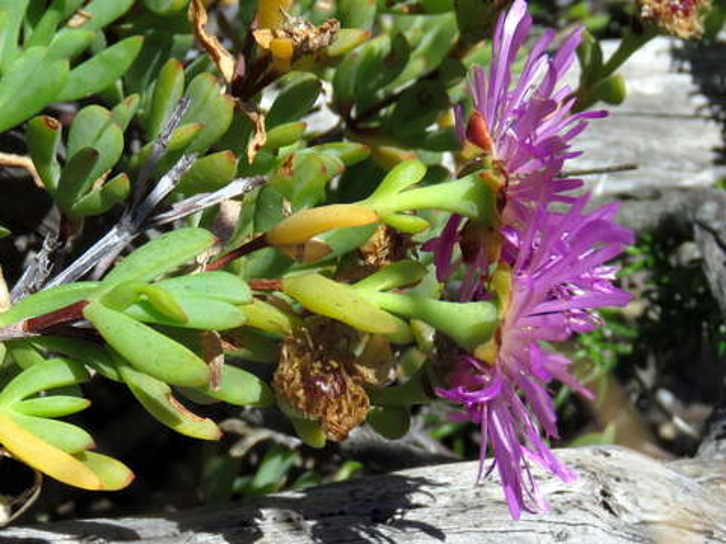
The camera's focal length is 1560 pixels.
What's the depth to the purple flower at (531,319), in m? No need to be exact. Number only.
0.19
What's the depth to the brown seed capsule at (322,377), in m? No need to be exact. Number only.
0.20
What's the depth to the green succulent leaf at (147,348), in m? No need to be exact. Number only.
0.19
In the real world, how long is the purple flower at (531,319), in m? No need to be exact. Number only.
0.04
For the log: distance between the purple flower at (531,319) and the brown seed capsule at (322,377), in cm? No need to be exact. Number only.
3
